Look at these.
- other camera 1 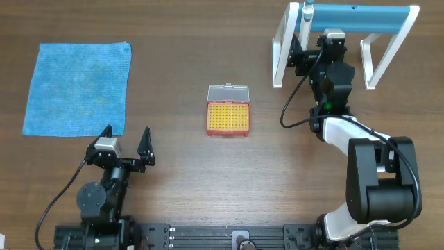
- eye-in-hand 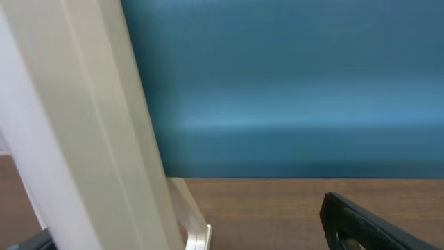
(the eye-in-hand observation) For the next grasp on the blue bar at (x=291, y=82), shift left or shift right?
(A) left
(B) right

B

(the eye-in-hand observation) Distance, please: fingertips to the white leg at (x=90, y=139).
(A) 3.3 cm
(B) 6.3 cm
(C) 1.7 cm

B

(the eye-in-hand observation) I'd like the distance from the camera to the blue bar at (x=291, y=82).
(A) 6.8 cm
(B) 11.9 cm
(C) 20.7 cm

A

